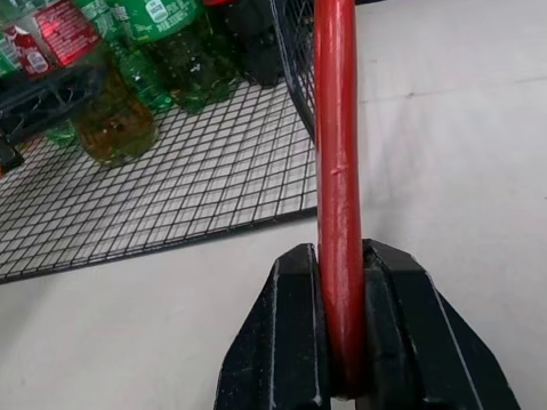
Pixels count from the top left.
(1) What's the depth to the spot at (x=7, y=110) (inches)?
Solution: Approx. 10.2in.
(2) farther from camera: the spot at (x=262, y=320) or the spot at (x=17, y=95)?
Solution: The spot at (x=17, y=95).
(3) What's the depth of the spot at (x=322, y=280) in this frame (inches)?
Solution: Approx. 2.9in.
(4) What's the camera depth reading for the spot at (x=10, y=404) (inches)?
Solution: Approx. 7.9in.
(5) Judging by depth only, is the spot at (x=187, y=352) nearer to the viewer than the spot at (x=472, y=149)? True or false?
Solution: True.
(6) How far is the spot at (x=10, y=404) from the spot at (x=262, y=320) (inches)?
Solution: Approx. 7.5in.
